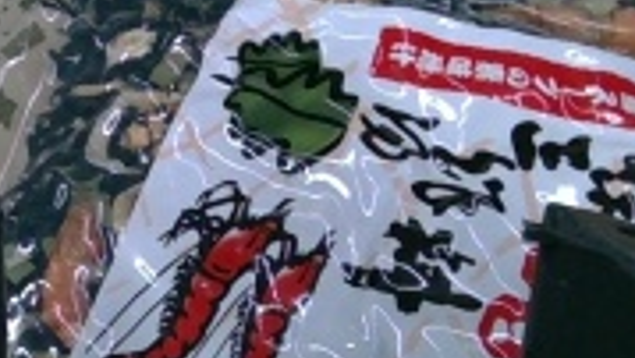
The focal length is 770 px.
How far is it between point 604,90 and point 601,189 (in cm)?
2.5

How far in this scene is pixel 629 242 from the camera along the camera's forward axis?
0.089 metres

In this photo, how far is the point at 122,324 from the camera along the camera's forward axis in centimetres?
13.0

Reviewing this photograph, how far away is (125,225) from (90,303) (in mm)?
16

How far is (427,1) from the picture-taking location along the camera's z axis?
0.581 feet

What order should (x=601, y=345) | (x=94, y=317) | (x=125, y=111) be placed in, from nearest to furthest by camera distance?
(x=601, y=345) → (x=94, y=317) → (x=125, y=111)

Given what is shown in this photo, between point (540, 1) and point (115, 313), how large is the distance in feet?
0.378

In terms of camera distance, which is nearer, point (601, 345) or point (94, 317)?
point (601, 345)

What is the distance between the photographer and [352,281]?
0.136 metres

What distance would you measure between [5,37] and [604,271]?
149mm

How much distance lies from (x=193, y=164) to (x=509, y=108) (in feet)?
0.207

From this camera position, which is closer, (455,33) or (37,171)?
(37,171)

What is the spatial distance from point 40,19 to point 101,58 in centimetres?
3.1

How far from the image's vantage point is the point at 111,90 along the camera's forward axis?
0.523ft

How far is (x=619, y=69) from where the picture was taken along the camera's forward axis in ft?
0.551

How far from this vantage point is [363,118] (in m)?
0.155

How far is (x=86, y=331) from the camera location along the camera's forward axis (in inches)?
5.07

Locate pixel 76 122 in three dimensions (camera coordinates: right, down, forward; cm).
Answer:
(-5.0, -1.2, 15.5)

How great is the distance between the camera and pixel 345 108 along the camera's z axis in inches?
6.17

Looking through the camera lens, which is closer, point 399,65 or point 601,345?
point 601,345

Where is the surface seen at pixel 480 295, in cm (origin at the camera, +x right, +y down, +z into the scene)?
(2.7, 2.0, 13.6)

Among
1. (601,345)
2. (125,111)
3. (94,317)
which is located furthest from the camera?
(125,111)

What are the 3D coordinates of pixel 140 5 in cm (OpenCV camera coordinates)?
(-4.1, -4.0, 17.5)
